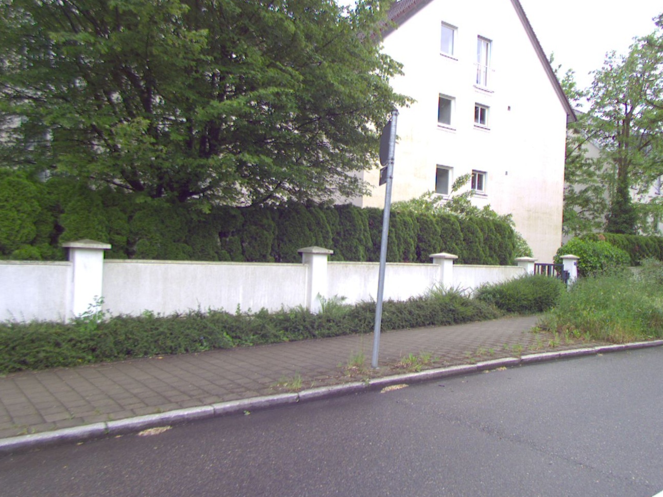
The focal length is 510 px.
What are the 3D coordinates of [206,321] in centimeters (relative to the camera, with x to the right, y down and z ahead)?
(-187, 106, 781)

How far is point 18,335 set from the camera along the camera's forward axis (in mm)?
6145

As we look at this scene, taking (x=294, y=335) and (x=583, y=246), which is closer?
(x=294, y=335)

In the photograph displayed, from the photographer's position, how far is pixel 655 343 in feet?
29.1

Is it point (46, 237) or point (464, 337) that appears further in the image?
point (464, 337)

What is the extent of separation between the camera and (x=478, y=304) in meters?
11.7

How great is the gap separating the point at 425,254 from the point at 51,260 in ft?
26.7

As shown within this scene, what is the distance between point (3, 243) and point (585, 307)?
9543mm

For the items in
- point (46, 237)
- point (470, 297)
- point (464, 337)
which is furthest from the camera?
point (470, 297)

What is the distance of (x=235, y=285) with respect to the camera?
8697 mm

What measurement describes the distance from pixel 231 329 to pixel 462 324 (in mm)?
4956

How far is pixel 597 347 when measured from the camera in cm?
806

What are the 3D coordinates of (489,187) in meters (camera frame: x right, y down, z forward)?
(6.57, -2.44, 20.97)

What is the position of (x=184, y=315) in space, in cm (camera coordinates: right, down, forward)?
(-223, 99, 792)

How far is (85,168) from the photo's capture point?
7.38 meters

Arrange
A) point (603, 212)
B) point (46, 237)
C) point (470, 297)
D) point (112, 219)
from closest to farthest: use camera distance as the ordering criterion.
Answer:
point (46, 237), point (112, 219), point (470, 297), point (603, 212)

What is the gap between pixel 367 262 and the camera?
34.7 feet

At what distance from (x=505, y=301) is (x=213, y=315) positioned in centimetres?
746

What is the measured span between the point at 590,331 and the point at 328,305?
4.83 metres

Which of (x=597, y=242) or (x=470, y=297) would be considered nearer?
(x=470, y=297)

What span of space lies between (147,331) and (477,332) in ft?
18.2

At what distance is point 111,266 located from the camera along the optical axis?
7520 millimetres

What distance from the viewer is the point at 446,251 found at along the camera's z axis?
12.2 meters
